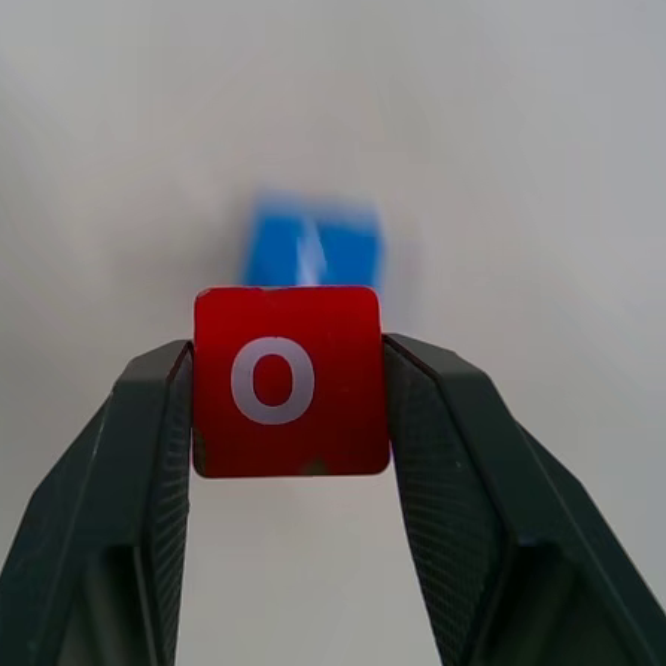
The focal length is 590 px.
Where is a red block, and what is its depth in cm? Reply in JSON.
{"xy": [286, 368], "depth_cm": 9.6}
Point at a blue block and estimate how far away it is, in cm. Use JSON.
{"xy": [306, 245], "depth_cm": 16.5}
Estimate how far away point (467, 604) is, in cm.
6.5
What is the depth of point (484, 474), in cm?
6.3
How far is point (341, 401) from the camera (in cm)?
9.5
